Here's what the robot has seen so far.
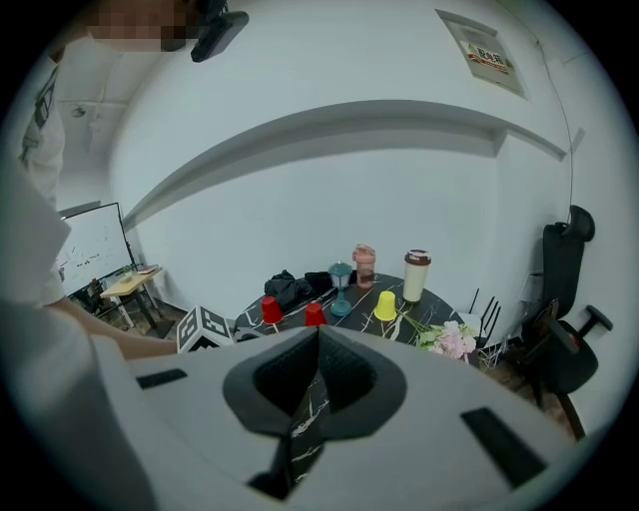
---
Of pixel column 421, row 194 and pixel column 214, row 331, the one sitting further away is pixel column 421, row 194.
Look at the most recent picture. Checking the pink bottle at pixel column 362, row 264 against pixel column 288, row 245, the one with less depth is the pink bottle at pixel column 362, row 264.
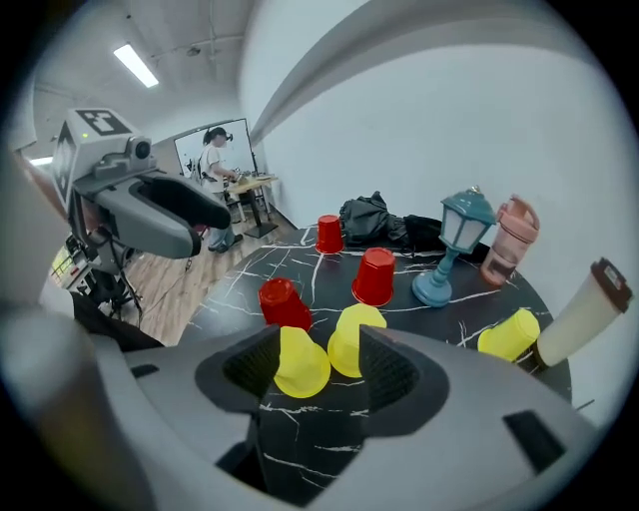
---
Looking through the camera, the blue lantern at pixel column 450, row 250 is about 175 mm away.
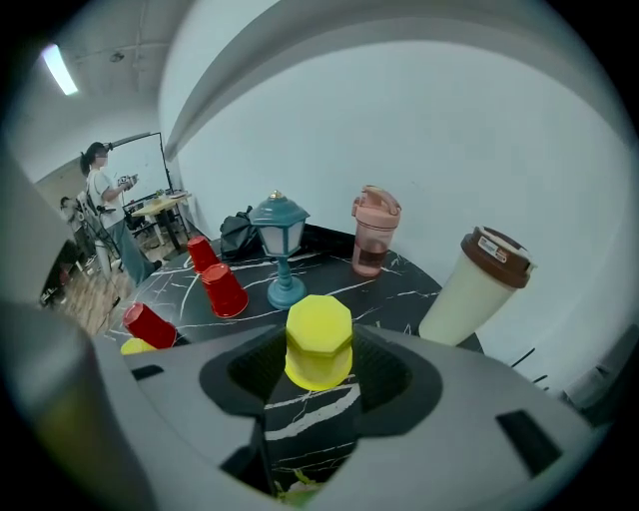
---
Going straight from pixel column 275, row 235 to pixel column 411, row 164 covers 377 mm.
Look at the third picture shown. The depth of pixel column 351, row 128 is 350 mm.
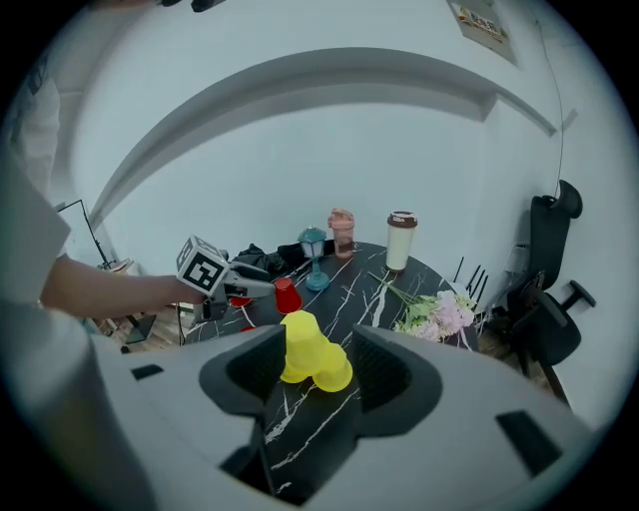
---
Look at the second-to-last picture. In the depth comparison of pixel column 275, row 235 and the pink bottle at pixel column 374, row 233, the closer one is pixel column 275, row 235.
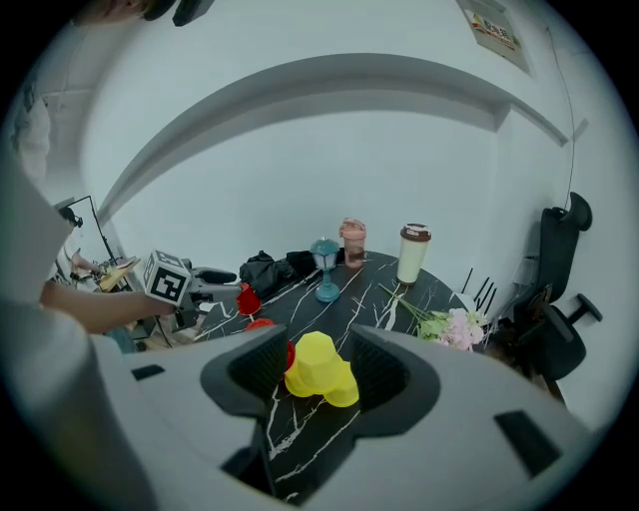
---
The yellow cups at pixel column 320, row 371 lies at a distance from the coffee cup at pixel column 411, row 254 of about 391 mm.
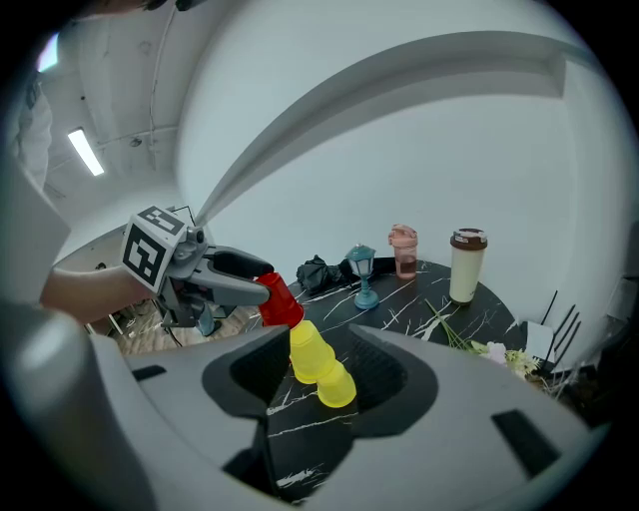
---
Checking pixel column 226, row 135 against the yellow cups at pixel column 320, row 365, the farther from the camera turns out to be pixel column 226, row 135.
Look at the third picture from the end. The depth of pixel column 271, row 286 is 307 mm.
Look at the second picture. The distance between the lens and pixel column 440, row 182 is 387 mm.
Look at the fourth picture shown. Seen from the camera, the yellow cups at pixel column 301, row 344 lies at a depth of 158 mm.
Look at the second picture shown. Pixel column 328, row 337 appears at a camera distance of 200 mm.
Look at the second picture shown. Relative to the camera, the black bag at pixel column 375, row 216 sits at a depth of 371 mm.
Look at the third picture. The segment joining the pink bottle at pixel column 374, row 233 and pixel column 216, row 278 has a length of 290 mm.
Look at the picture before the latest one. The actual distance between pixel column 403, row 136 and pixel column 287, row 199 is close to 576 mm.
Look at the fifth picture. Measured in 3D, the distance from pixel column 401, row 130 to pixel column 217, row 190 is 924 mm.
